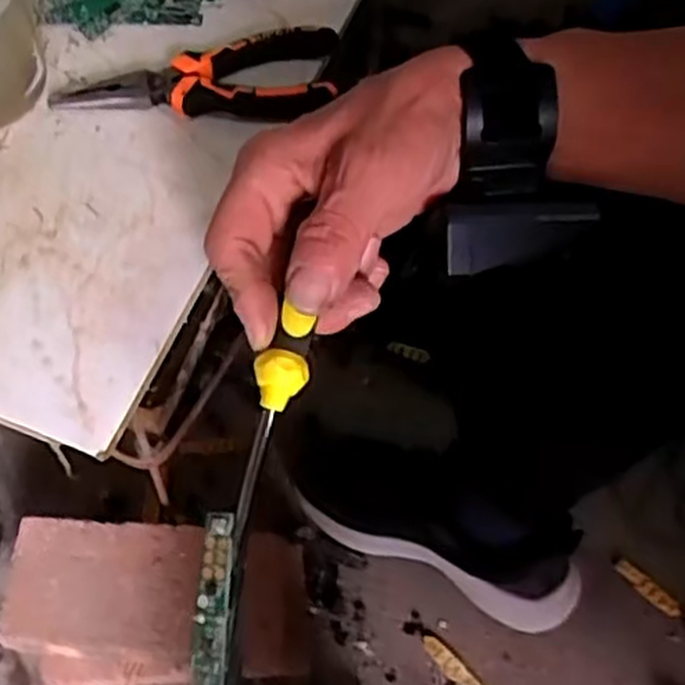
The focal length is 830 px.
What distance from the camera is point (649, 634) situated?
75.2 centimetres

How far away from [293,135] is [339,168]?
0.028m

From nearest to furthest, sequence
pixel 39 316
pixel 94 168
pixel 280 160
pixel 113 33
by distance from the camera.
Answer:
pixel 280 160
pixel 39 316
pixel 94 168
pixel 113 33

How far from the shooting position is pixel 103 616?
0.648 m

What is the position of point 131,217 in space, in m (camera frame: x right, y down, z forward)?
(-0.107, -0.063, 0.408)

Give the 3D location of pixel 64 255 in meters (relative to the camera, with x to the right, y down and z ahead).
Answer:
(-0.136, -0.042, 0.393)

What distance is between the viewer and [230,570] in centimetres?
28.3

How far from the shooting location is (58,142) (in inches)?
17.07

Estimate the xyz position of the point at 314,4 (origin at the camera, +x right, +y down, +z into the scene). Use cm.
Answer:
(-1.7, -20.3, 48.9)

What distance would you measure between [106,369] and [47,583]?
0.374m

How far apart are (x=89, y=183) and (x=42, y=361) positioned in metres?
0.106

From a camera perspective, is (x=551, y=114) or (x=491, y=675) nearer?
(x=551, y=114)

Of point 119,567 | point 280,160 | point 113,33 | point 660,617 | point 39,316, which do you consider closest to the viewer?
point 280,160

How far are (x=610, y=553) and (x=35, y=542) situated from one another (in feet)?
1.642

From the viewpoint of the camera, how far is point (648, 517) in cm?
78.1

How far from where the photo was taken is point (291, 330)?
0.310 meters

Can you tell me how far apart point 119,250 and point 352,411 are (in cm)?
44.6

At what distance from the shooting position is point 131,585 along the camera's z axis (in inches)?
26.04

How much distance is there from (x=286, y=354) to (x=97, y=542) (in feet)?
1.457

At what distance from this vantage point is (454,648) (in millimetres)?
738

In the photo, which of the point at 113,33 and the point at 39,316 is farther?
the point at 113,33

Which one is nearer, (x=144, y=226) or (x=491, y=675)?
(x=144, y=226)

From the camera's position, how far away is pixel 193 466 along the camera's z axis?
80.7 cm
